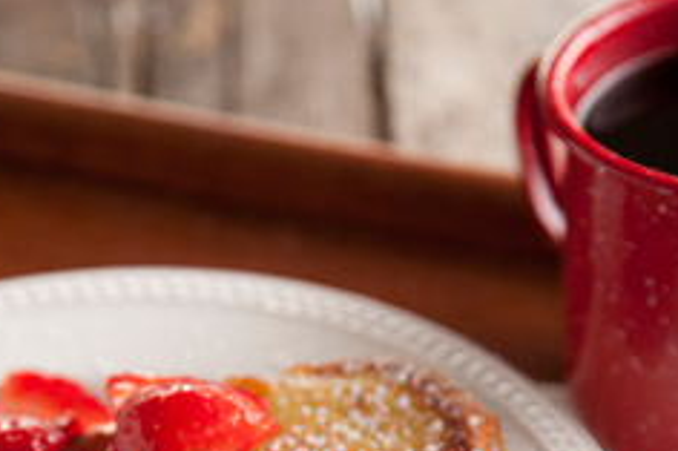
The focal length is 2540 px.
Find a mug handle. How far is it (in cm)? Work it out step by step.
Pixel: (538, 159)
Opposite edges: (527, 70), (558, 248)
Size in pixels = √((558 - 527)² + (248 - 70)²) = 181 px
Real size ≈ 4.4 cm
Distance from the camera = focal length · real size / size in pixels = 2540 · 4.4 / 181 = 61.7 cm
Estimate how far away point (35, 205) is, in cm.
69.3
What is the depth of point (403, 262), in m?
0.672
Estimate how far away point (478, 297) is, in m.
0.661
